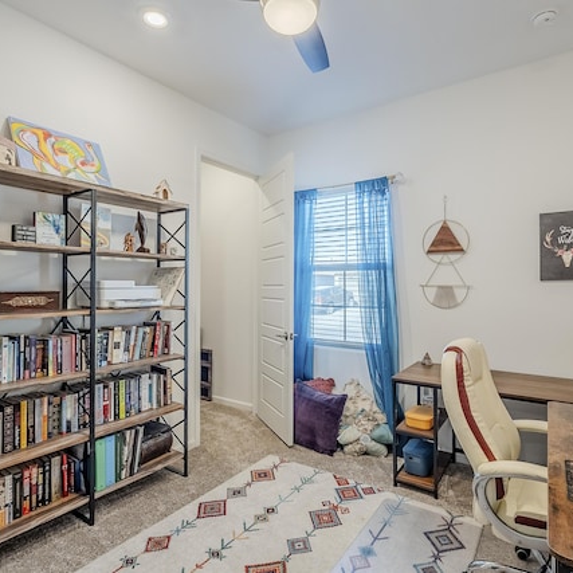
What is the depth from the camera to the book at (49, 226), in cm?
216.4
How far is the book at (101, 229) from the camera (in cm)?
243.6
